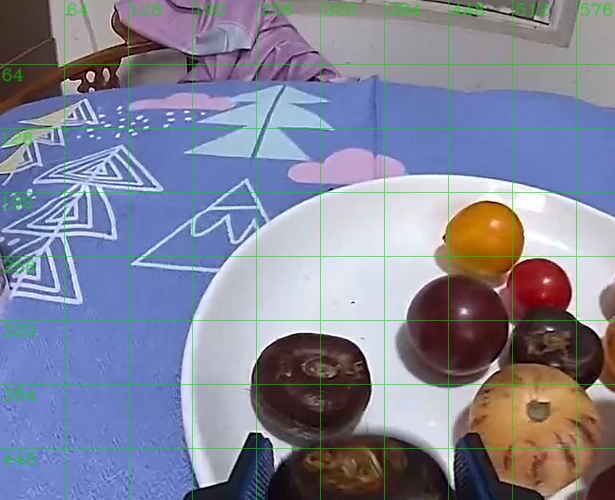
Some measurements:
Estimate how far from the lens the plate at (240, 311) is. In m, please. 0.192 m
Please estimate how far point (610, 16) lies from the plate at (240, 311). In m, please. 1.439 m
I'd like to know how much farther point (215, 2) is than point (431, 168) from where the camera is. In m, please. 0.566 m
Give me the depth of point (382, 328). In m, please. 0.212 m
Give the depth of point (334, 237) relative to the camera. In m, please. 0.239 m
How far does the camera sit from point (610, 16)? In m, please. 1.103 m
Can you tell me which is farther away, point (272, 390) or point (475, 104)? Point (475, 104)
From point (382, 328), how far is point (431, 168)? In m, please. 0.168 m
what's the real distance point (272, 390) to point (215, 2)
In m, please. 0.946 m
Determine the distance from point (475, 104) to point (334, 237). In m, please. 0.296 m
